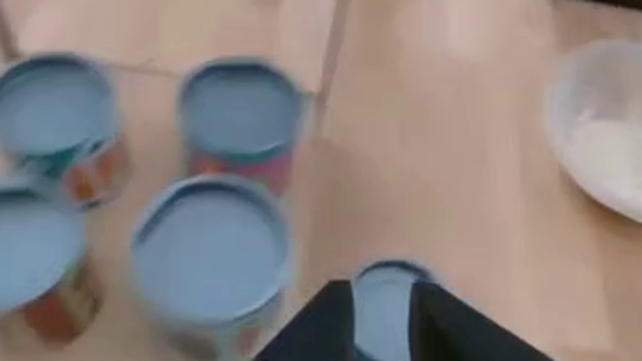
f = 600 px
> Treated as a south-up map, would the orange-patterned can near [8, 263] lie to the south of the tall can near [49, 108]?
No.
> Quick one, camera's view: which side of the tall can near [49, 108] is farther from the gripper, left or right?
Left.
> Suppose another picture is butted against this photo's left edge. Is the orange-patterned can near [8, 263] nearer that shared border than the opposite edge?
Yes.
